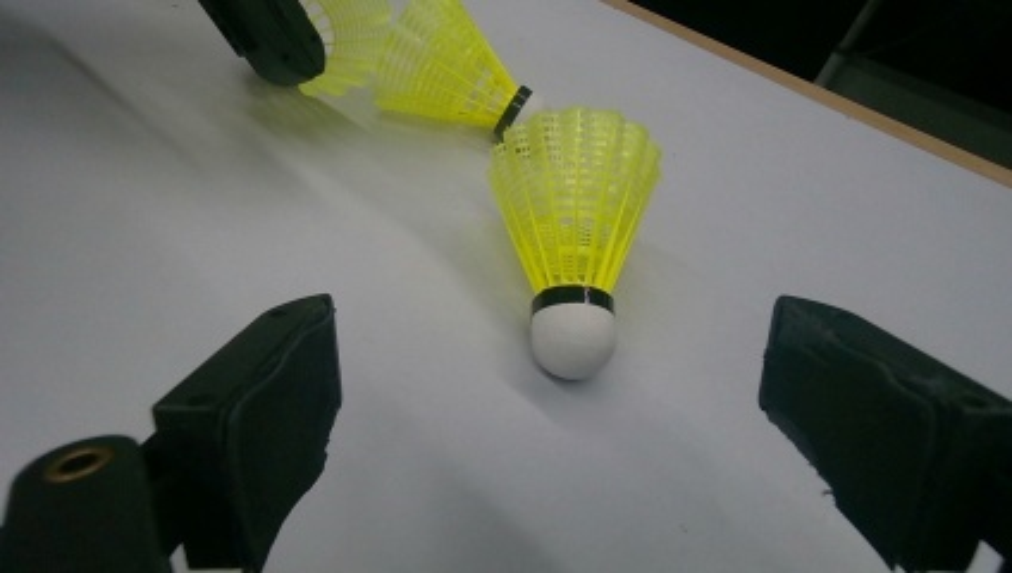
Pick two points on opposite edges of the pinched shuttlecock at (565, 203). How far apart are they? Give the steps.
True size ~ 7.3 cm
Opposite edges: (532, 333), (589, 111)
Size in pixels = sqrt((589 - 532)**2 + (333 - 111)**2) = 229 px
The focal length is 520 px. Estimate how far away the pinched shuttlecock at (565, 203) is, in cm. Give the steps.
Distance = focal length * true size / size in pixels = 520 * 7.3 / 229 = 16.6 cm
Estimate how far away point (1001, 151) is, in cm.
130.9
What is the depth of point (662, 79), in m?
0.345
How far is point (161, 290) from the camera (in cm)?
16.2
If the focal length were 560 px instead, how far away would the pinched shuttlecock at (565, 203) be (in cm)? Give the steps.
Distance = focal length * true size / size in pixels = 560 * 7.3 / 229 = 17.9 cm
